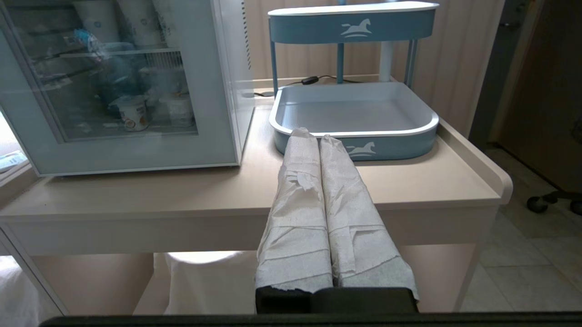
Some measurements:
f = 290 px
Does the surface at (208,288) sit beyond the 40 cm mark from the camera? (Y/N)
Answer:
Y
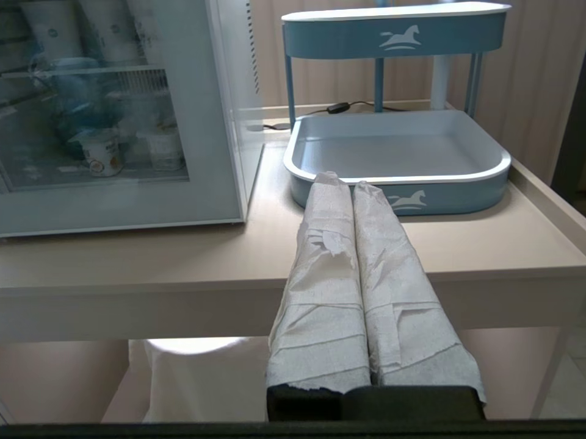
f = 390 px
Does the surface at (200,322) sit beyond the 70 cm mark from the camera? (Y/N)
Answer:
N
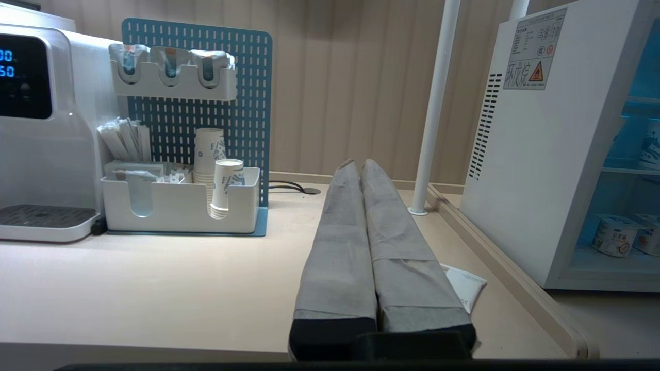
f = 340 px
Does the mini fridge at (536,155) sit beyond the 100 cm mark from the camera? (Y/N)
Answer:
N
